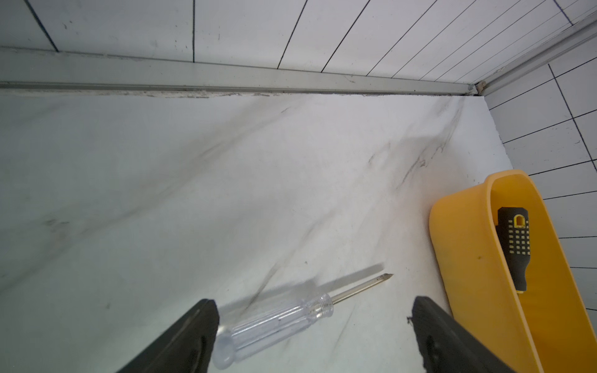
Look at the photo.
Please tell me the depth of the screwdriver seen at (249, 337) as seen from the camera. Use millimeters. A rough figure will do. The depth is 126 mm.
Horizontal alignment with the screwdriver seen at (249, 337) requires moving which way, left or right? left
